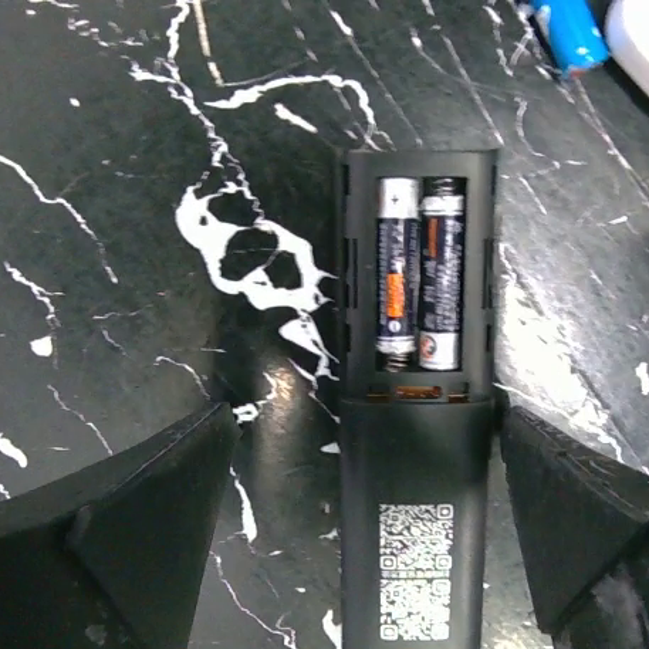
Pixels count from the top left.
(1) Whether the blue battery at pixel 565,22 is to the gripper's right.
Solution: Yes
(2) Is the gripper going to be short of the blue battery at pixel 565,22 even after moving 4 centimetres in the direction it points?
Solution: Yes
